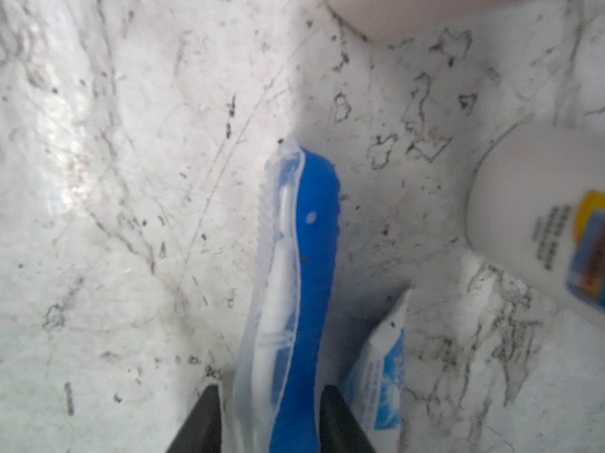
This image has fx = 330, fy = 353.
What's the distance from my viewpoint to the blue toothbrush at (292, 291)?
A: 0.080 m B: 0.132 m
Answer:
A
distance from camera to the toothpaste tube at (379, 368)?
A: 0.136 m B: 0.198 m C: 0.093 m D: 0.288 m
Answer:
C
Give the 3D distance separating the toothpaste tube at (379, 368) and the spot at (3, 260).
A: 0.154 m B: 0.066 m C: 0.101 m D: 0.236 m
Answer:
C
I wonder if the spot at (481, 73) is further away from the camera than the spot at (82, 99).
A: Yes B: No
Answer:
A
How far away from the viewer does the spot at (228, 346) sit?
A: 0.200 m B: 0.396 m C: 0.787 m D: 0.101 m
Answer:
D
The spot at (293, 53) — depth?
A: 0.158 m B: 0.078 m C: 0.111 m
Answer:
B
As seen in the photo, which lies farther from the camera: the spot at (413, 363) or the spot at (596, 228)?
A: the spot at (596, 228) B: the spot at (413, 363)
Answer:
B
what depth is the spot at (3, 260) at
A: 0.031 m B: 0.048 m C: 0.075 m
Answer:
C
